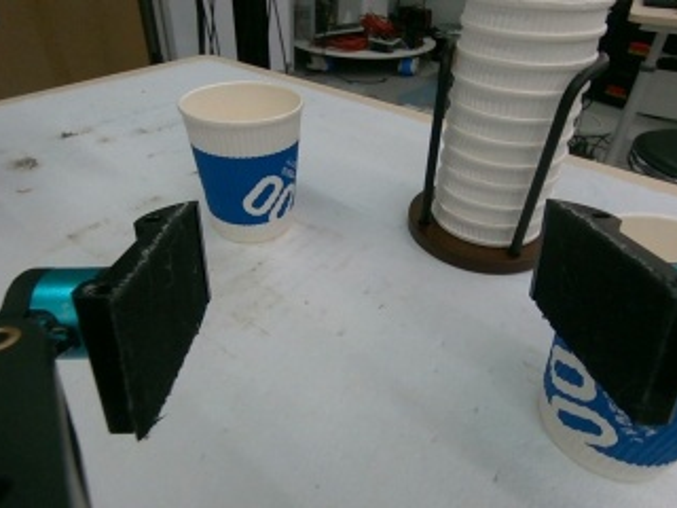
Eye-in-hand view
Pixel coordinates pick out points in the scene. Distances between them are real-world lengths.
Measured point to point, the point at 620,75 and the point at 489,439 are 293.7 centimeters apart.
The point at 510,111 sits 25.6 centimeters from the camera.
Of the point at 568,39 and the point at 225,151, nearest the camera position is the point at 568,39.
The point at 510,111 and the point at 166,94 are 46.1 centimeters apart.
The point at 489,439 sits 20.8 centimeters from the camera.
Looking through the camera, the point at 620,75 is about 251.2 centimeters away.
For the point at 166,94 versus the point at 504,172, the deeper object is the point at 166,94.
